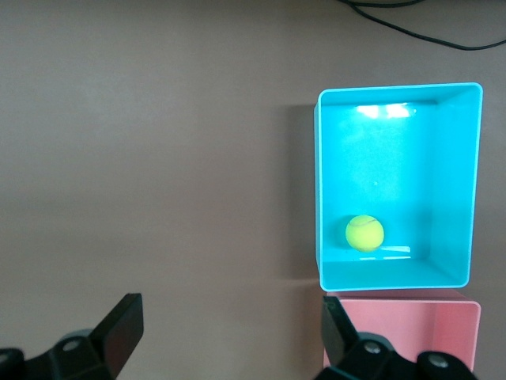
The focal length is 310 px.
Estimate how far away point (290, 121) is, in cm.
55.1
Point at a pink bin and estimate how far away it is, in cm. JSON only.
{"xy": [438, 320], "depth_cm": 59.6}
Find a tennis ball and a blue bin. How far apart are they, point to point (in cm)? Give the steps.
Tennis ball: at (364, 229), depth ≈ 52.9 cm
Blue bin: at (396, 150), depth ≈ 55.4 cm
Offset in the image plane ≈ 15.6 cm
Depth offset = 55.4 - 52.9 = 2.5 cm
Distance = √(offset in the image plane² + depth offset²) = √(15.6² + 2.5²) = 15.8 cm
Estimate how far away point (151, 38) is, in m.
0.54
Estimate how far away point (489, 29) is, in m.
0.52
